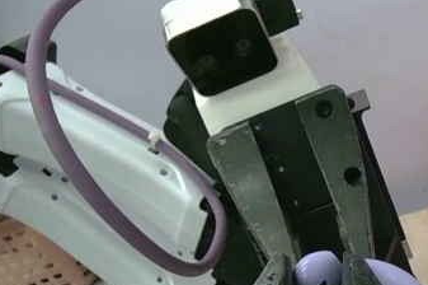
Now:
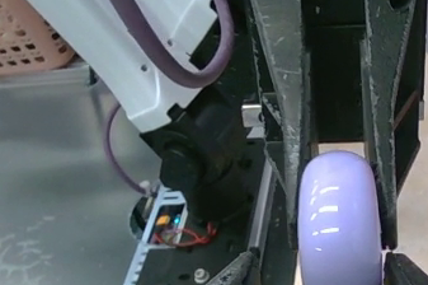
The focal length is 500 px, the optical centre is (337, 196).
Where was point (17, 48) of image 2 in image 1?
[45, 280]
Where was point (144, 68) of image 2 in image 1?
[159, 279]
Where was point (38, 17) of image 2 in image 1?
[65, 248]
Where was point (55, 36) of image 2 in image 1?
[79, 262]
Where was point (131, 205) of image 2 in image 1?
out of view
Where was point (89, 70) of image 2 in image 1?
out of view
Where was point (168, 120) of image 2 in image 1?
out of view
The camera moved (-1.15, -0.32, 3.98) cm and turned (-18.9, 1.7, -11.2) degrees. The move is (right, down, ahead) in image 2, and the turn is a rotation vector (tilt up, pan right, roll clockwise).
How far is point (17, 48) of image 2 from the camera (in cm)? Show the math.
Match in image 1: (45, 280)
Lens distortion: too large to triangulate
Depth: about 72.7 cm
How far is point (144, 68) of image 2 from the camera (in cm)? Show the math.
Match in image 1: (159, 279)
Lens distortion: small
Without the rotation = (159, 279) rotated by (18.9, -1.7, 11.2) degrees = (143, 75)
Parallax in y = 75 - 68 = 7 px, too small to triangulate
Depth: about 37.8 cm
